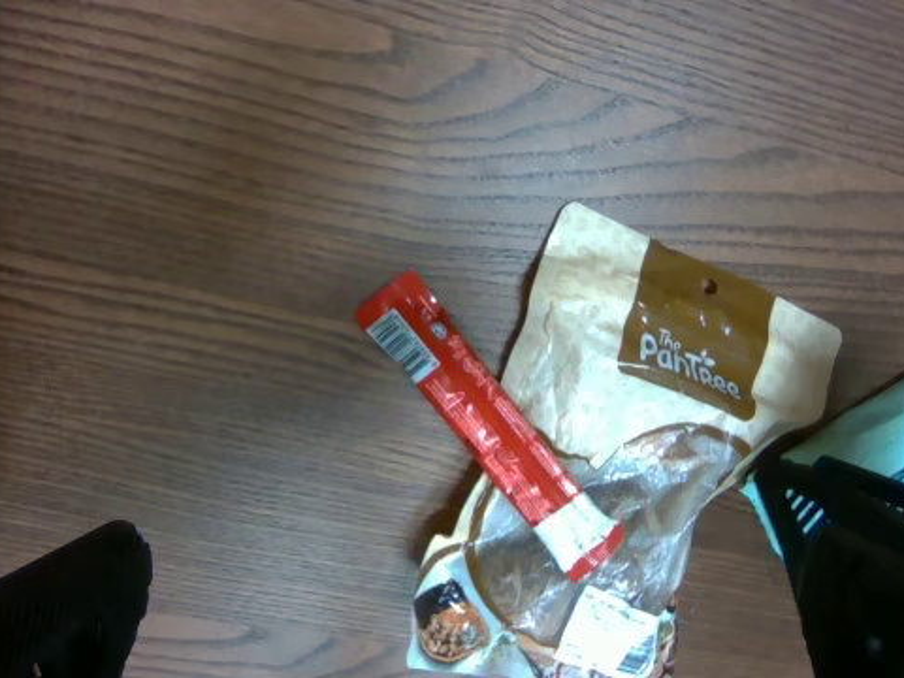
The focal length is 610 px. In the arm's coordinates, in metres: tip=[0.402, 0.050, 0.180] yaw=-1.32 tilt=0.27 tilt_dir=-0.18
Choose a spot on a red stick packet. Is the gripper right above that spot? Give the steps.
Red stick packet: at (402, 317)
Where the gripper would land: (417, 334)
Error right in the image ~ -0.007 m
Error up in the image ~ 0.008 m
Image right, in the arm's axes = (cos(yaw), sin(yaw)) = (cos(-1.32), sin(-1.32)) = (0.248, -0.969)
Image up, in the arm's axes = (-sin(yaw), cos(yaw)) = (0.969, 0.248)
Move = error right * image right + error up * image up = -0.007 * (0.248, -0.969) + 0.008 * (0.969, 0.248) = (0.006, 0.009) m
Target = tip + move = (0.402, 0.050) + (0.006, 0.009) = (0.408, 0.059) m
Distance to move = sqrt(0.006**2 + 0.009**2) = 0.011 m
Lined up (within 0.02 m)? 0.011 < 0.02, so yes
